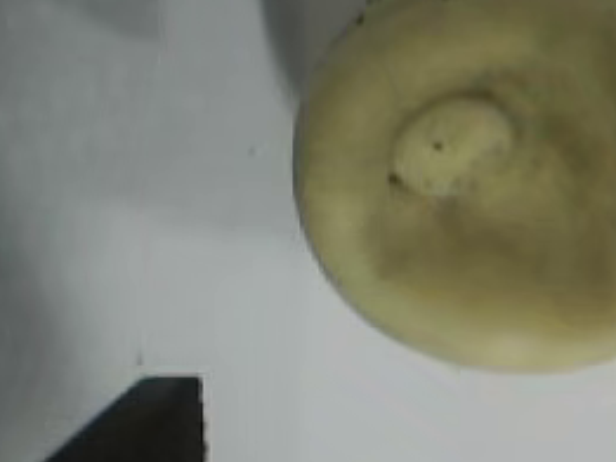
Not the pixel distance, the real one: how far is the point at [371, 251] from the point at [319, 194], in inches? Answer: 0.4
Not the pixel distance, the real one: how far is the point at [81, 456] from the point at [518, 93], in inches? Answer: 3.0
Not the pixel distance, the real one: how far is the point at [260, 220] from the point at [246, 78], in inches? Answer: 0.9
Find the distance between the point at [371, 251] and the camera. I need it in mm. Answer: 166
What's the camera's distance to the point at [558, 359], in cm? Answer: 16.8
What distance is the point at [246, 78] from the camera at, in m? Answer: 0.194
